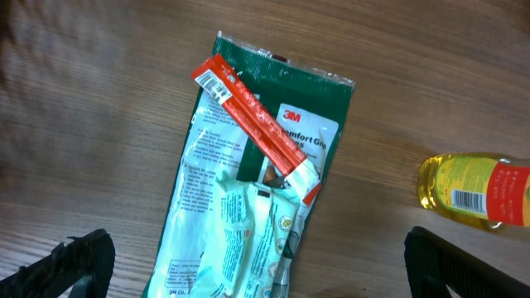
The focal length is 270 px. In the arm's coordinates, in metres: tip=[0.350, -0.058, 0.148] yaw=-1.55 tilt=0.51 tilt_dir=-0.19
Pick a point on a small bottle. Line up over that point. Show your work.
Small bottle: pixel (474, 185)
Going straight down, the gripper lands at: (247, 197)
Error right in the image ≈ 0.183 m
Error up in the image ≈ 0.012 m
Image right, in the arm's axes = (cos(yaw), sin(yaw)) = (cos(-1.55), sin(-1.55)) = (0.021, -1.000)
Image up, in the arm's axes = (-sin(yaw), cos(yaw)) = (1.000, 0.021)
Move = error right × image right + error up × image up = 0.183 × (0.021, -1.000) + 0.012 × (1.000, 0.021) = (0.016, -0.183) m
Target = tip + move = (0.350, -0.058) + (0.016, -0.183) = (0.366, -0.241) m
Length of the move = √(0.016² + (-0.183)²) = 0.184 m
Lined up before the move (within 0.02 m)? 0.184 ≥ 0.02, so no
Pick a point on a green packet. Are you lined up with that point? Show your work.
Green packet: pixel (304, 94)
Going straight down, the gripper lands at: (247, 197)
Error right in the image ≈ 0.055 m
Error up in the image ≈ 0.093 m
Image right, in the arm's axes = (cos(yaw), sin(yaw)) = (cos(-1.55), sin(-1.55)) = (0.021, -1.000)
Image up, in the arm's axes = (-sin(yaw), cos(yaw)) = (1.000, 0.021)
Move = error right × image right + error up × image up = 0.055 × (0.021, -1.000) + 0.093 × (1.000, 0.021) = (0.094, -0.053) m
Target = tip + move = (0.350, -0.058) + (0.094, -0.053) = (0.444, -0.111) m
Length of the move = √(0.094² + (-0.053)²) = 0.108 m
Lined up (within 0.02 m)? 0.108 ≥ 0.02, so no
